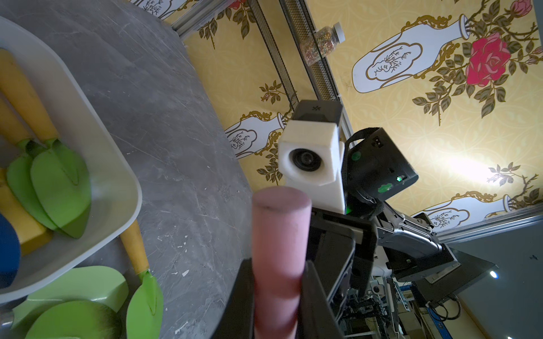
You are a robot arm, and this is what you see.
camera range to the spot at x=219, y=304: 39 cm
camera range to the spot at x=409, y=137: 64 cm
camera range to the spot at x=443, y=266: 30 cm
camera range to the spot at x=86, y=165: 26 cm
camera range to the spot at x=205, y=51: 70 cm
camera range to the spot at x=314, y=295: 7 cm
